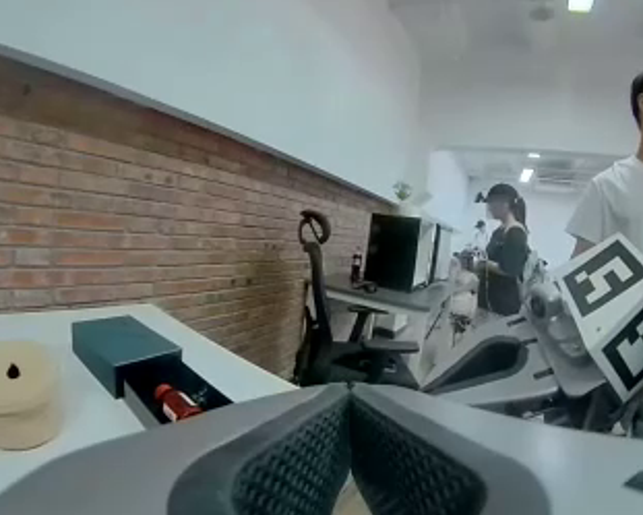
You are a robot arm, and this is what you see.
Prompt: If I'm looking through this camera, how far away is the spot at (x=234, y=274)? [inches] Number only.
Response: 58.9

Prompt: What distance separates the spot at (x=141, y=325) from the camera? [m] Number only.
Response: 0.693

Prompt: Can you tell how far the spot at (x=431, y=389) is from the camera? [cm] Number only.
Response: 23.6

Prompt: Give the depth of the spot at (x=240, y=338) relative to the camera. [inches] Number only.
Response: 62.9

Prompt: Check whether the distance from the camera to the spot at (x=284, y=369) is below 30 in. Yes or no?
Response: no

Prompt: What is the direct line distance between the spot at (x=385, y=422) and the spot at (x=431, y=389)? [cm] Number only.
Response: 17.7

